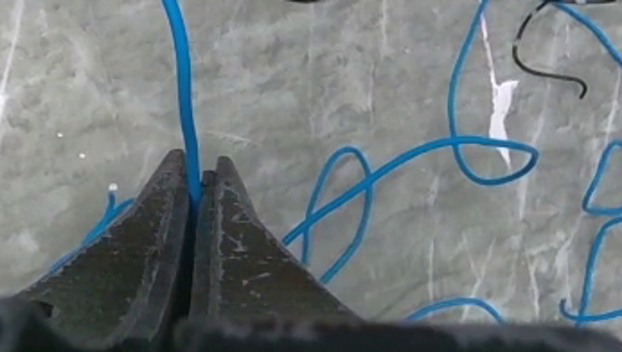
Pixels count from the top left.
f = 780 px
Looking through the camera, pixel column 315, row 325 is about 1.4 in away.
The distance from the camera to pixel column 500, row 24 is 12.1 in.
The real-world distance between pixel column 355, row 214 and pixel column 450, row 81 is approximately 2.5 in.
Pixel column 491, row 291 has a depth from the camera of 12.1 in.
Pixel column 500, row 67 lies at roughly 12.1 in from the camera.
